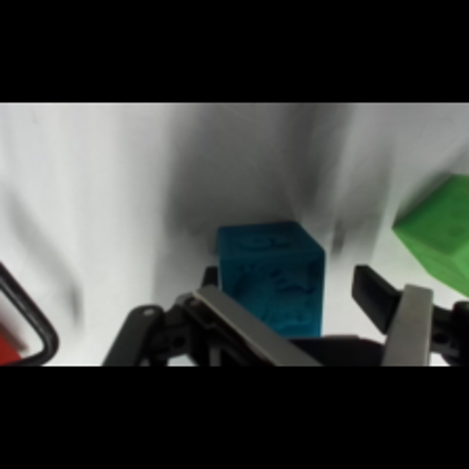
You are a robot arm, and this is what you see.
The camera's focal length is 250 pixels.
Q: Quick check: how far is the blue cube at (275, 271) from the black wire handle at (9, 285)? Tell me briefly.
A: The distance is about 142 mm.
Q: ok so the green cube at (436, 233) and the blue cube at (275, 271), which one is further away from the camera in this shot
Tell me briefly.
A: I'd go with the green cube.
